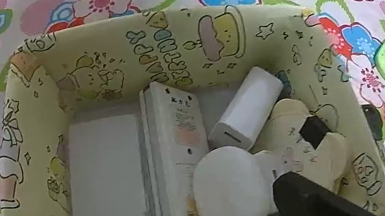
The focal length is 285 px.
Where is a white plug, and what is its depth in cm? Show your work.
Location: (247, 109)
Opposite edges: (229, 103), (263, 124)
Apparent span = sqrt((263 - 229)**2 + (124 - 103)**2) = 40 px
Physical span ~ 2.7 cm
Distance = focal length * physical span / apparent span = 285 * 2.7 / 40 = 19.2 cm
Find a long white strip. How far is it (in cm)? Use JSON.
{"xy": [175, 167], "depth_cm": 17.9}
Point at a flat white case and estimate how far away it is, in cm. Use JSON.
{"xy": [108, 169], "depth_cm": 18.4}
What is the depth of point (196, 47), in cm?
18.0
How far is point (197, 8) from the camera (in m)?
0.16
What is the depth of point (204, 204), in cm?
16.9
